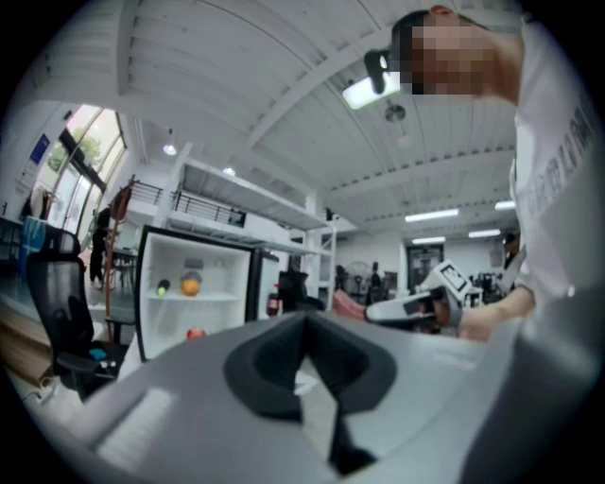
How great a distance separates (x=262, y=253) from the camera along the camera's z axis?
1940mm

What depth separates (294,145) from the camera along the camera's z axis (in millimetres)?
6316

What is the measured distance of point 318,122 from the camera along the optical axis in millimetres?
4973

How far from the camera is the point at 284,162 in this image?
725.9 cm

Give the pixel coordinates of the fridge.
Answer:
(193,294)

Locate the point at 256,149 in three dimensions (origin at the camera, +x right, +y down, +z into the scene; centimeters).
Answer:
(-231.9, -455.1, 611.0)

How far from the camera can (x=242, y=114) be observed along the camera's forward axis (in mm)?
4538

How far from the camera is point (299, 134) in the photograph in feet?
18.588

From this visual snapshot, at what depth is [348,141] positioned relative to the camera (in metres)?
5.752

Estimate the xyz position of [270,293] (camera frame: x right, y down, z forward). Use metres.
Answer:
(-0.560, 0.876, 2.307)

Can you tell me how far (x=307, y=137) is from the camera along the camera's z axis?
19.083 ft
